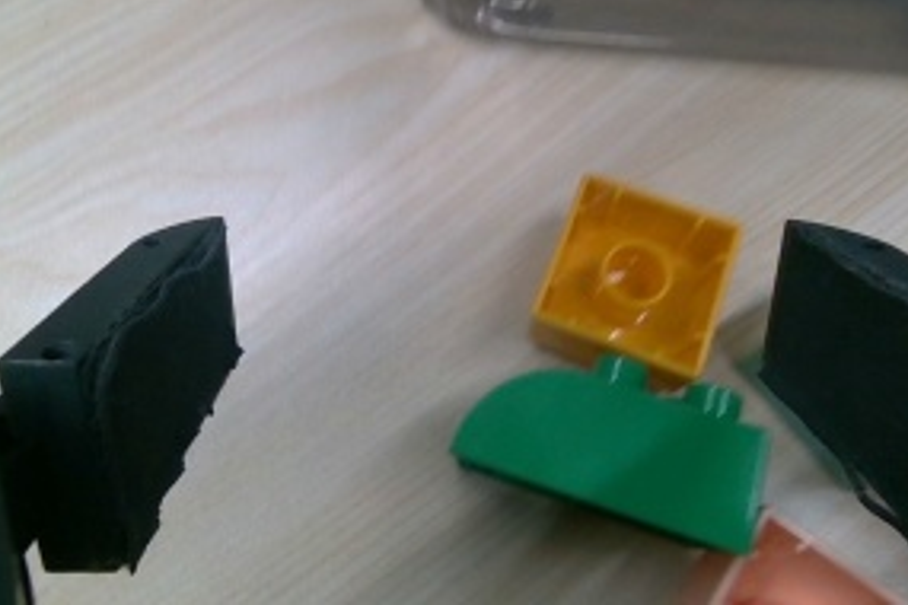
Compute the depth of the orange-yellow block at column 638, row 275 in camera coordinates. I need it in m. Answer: Close to 0.136 meters.
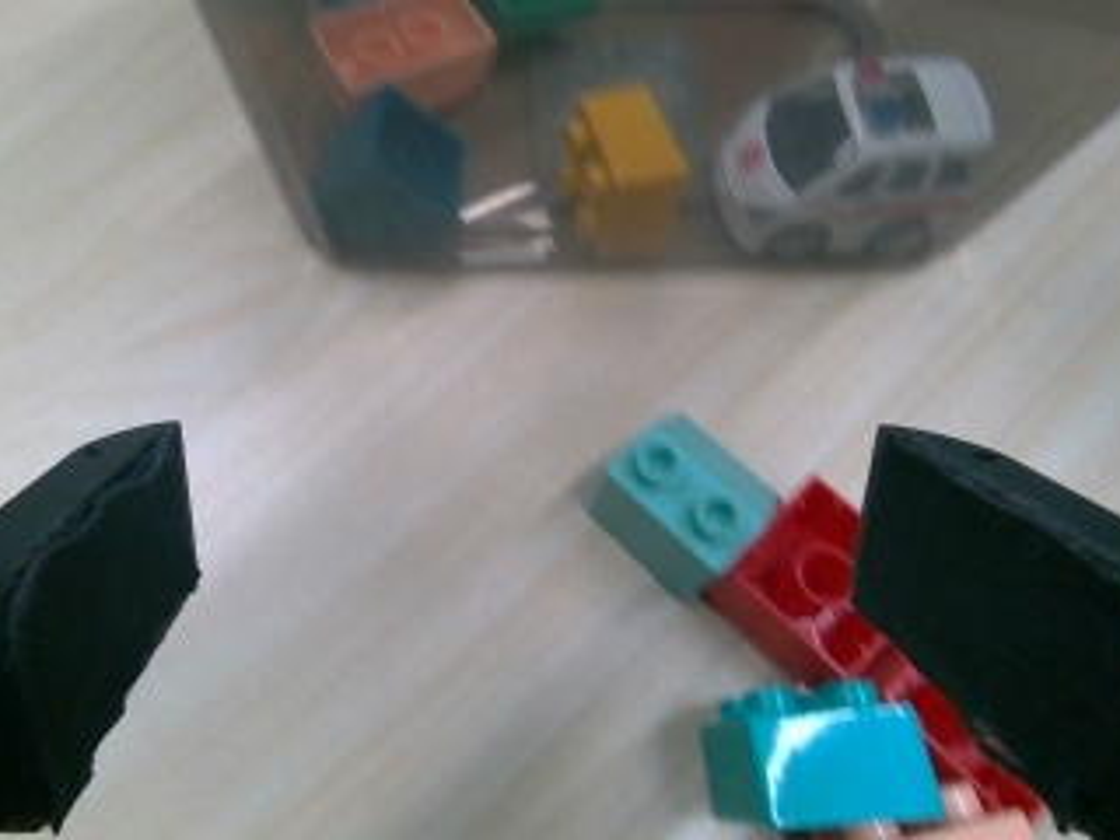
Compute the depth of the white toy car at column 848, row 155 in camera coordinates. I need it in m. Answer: Close to 0.181 meters.
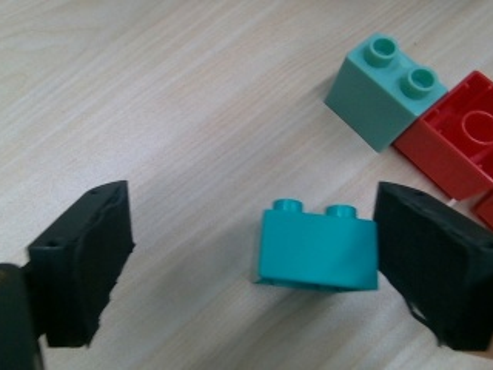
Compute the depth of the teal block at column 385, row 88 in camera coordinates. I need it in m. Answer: Close to 0.111 meters.
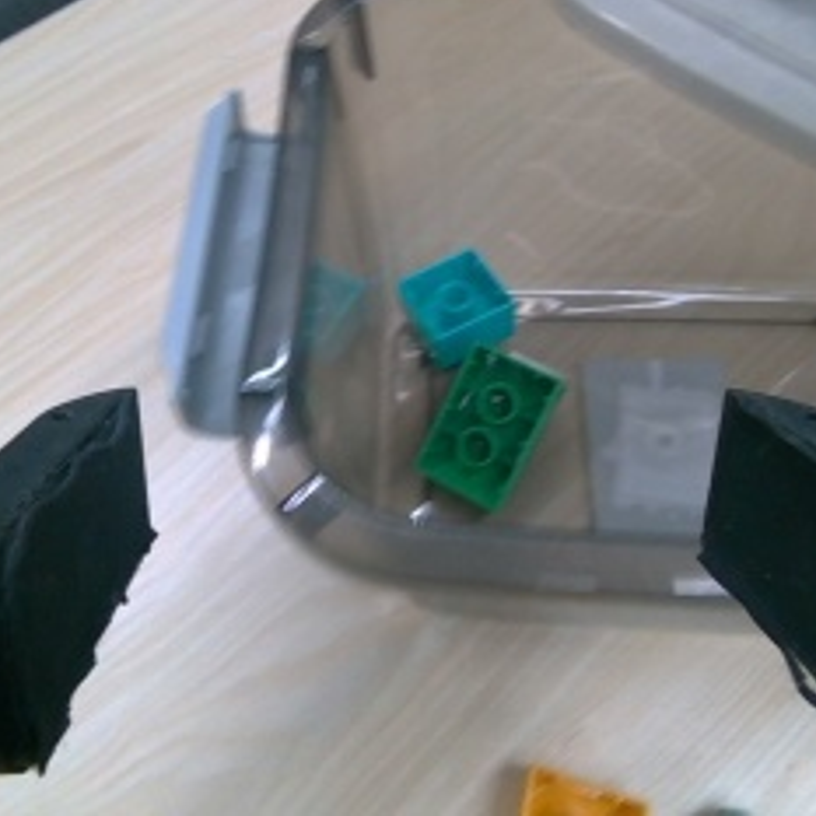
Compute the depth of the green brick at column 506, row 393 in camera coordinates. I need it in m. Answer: Close to 0.254 meters.
